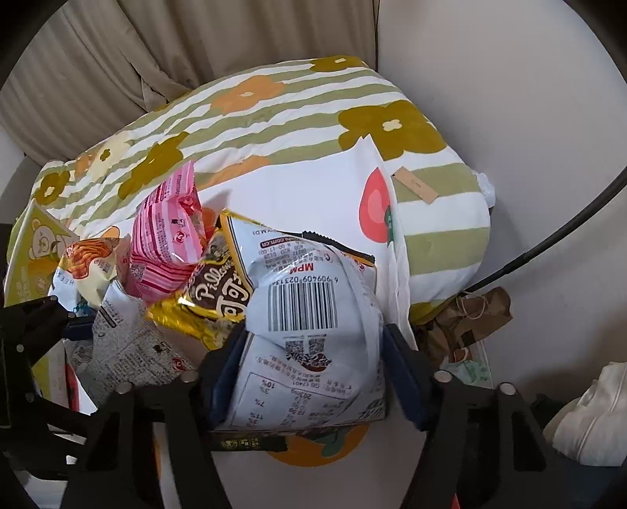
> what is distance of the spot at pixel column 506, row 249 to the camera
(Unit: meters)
Approx. 0.514 m.
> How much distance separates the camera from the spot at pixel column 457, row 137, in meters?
Approx. 0.585 m.
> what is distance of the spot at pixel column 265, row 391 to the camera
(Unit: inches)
Approx. 3.3 in.
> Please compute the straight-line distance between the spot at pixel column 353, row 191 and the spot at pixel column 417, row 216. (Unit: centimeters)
Approx. 23.9 cm.
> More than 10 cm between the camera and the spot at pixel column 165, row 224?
Yes.
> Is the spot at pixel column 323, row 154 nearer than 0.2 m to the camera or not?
No.
